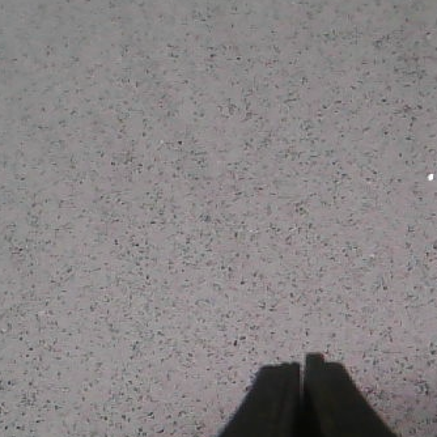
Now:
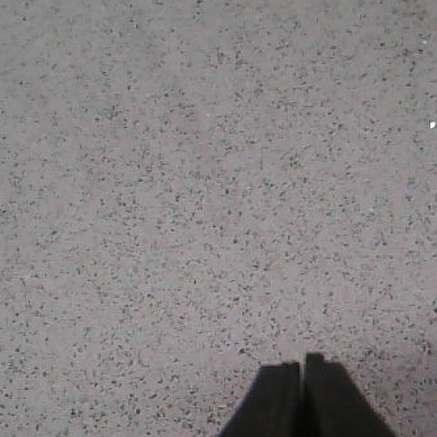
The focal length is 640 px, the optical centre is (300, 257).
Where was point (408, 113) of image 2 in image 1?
[408, 165]
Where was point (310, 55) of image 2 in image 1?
[316, 108]
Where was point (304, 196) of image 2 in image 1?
[309, 241]
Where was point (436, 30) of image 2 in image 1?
[434, 89]
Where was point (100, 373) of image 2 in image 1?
[110, 407]
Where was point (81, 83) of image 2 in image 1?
[98, 128]
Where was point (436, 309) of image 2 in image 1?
[433, 351]
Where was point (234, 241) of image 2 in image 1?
[242, 282]
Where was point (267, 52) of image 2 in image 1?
[276, 105]
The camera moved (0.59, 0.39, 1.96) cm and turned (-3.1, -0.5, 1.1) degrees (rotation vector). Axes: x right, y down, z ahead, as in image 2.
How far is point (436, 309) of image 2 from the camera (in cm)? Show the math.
Same point in image 1: (433, 351)
Lens distortion: small
Corrected for the turn = (433, 351) rotated by (3.1, 0.5, -1.1) degrees = (439, 313)
Shift in y = 313 − 309 = 4 px, too small to triangulate
Depth ≈ 32.7 cm
